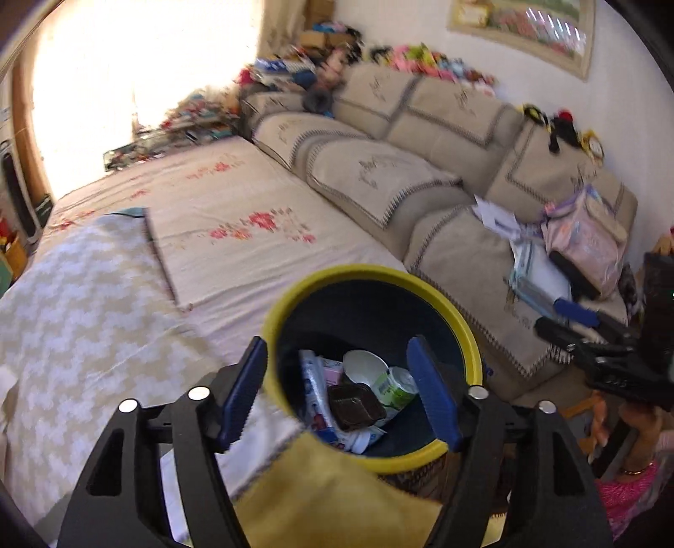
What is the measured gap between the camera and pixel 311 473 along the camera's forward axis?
121 millimetres

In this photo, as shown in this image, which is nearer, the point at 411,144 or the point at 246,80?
the point at 411,144

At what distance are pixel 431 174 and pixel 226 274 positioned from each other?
37.26 inches

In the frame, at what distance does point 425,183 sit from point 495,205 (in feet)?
1.421

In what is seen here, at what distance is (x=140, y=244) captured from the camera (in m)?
0.246

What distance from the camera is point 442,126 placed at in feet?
3.866

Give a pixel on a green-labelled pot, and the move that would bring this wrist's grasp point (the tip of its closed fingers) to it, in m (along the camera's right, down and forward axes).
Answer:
[398, 385], offset (0.084, 0.107, 0.182)

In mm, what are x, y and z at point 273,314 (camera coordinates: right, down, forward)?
(-58, 35, 242)

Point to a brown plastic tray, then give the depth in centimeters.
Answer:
(354,406), 31.3 centimeters

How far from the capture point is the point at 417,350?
10.1 cm

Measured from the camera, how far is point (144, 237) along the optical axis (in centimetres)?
25.9

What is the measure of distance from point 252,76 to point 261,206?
150.0 cm

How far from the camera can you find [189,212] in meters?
1.098

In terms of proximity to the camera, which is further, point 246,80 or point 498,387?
point 246,80

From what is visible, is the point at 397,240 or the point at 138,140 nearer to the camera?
the point at 397,240

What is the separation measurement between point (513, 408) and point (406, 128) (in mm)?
1634

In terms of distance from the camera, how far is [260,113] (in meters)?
1.561

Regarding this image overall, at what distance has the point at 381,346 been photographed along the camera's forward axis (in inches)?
14.69

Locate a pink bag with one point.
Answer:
(585, 240)

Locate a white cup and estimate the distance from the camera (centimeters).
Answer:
[364,366], 38.0 centimeters

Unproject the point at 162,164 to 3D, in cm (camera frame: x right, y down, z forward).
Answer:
(-127.0, -83.5, 146.7)
